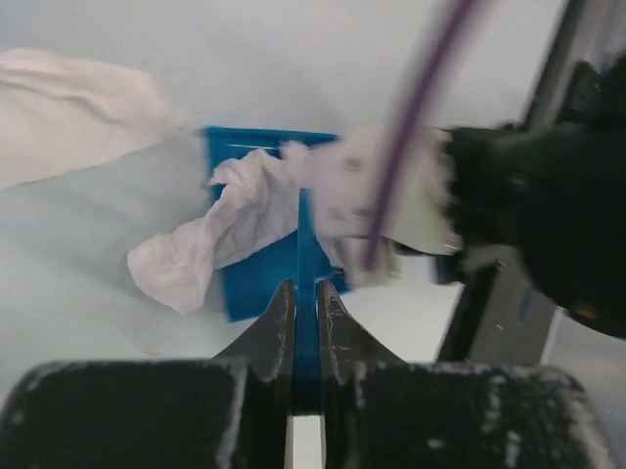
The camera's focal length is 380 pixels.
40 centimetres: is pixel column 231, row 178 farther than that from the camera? no
